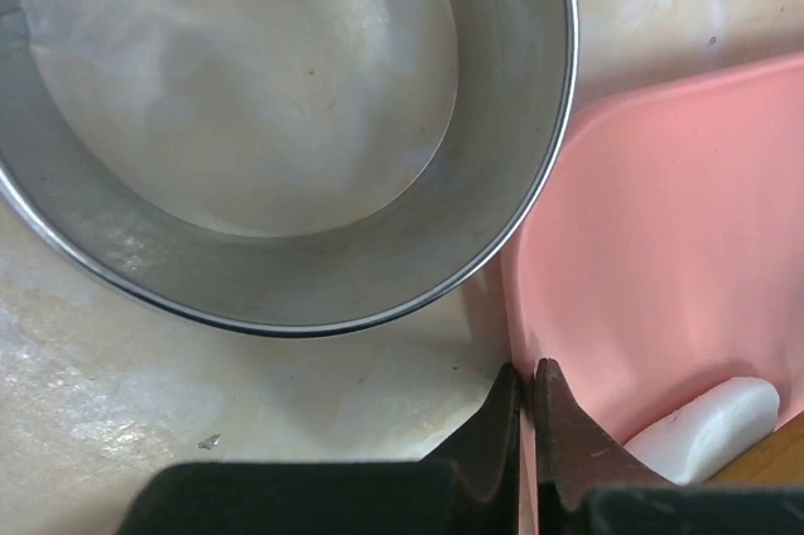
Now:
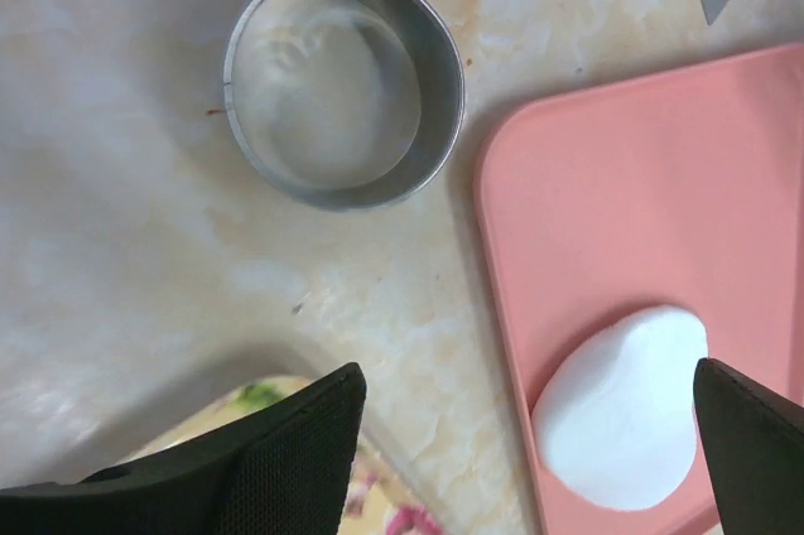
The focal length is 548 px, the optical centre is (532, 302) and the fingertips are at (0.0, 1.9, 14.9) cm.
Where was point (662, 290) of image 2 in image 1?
[733, 356]
